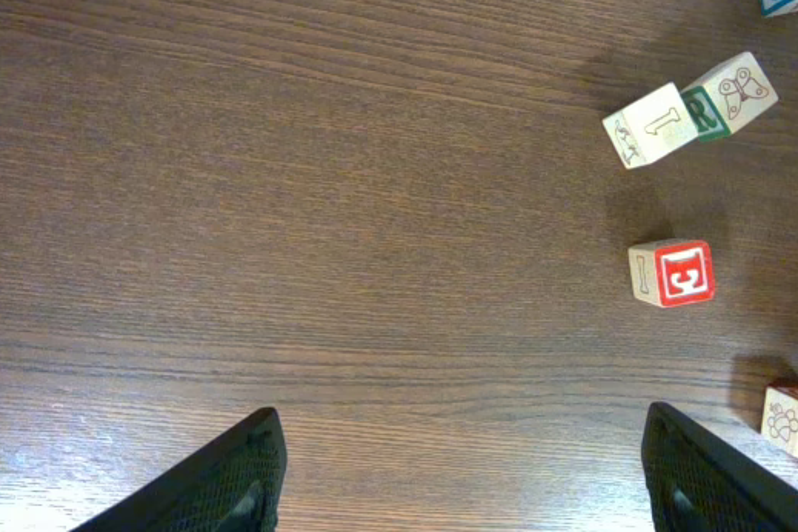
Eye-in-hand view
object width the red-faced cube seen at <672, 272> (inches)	1.6
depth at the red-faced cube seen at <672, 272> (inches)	9.8
